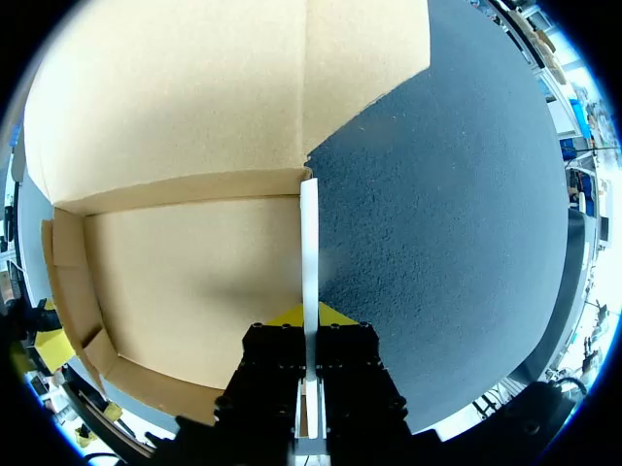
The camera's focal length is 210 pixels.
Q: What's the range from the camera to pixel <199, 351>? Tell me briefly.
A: The camera sees pixel <199, 351> at a depth of 10.0 centimetres.
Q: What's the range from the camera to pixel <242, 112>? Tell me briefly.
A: The camera sees pixel <242, 112> at a depth of 9.1 centimetres.
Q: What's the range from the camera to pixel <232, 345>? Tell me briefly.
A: The camera sees pixel <232, 345> at a depth of 10.1 centimetres.
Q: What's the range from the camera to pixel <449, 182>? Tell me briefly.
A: The camera sees pixel <449, 182> at a depth of 10.7 centimetres.
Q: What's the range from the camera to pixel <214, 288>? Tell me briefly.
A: The camera sees pixel <214, 288> at a depth of 9.7 centimetres.
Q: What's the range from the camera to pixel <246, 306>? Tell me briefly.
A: The camera sees pixel <246, 306> at a depth of 10.0 centimetres.
